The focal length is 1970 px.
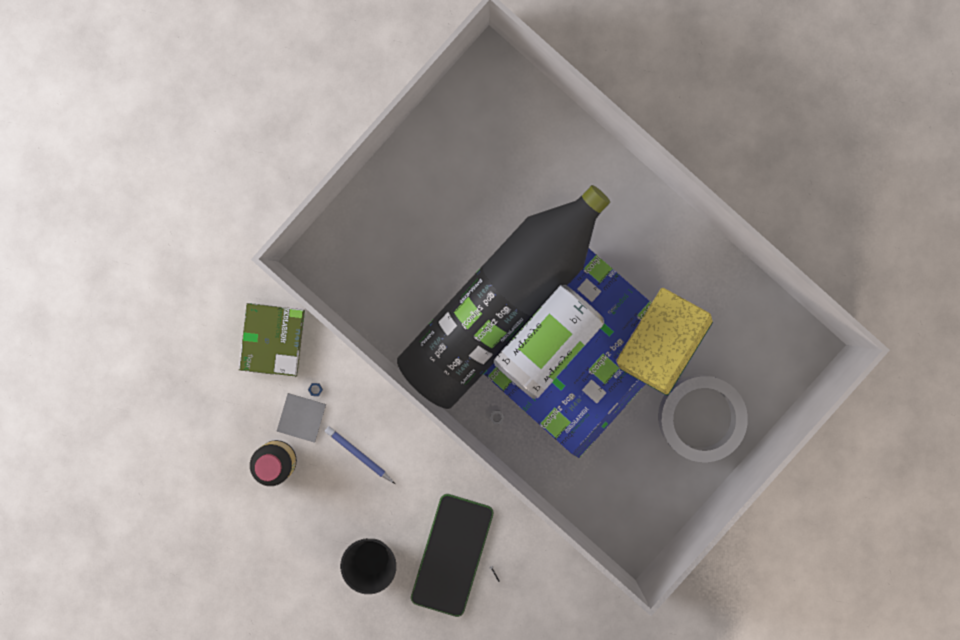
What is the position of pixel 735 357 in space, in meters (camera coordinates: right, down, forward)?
(0.314, 0.046, 2.417)

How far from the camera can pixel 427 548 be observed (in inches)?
95.11

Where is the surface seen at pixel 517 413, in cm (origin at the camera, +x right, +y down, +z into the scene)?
(4.6, 11.5, 241.8)

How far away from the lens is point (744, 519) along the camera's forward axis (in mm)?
2424

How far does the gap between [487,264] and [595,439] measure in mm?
265

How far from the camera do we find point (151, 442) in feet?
7.945

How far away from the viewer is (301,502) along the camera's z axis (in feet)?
7.949

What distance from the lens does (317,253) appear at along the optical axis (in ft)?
7.922

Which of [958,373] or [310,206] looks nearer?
[310,206]

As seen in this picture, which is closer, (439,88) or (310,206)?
(310,206)

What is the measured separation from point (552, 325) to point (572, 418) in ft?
0.502

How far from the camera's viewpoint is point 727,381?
241.8cm

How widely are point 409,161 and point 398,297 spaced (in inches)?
6.58

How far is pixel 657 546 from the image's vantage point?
7.943 ft

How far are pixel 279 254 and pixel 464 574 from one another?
453 millimetres

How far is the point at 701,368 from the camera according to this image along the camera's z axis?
241.7 centimetres

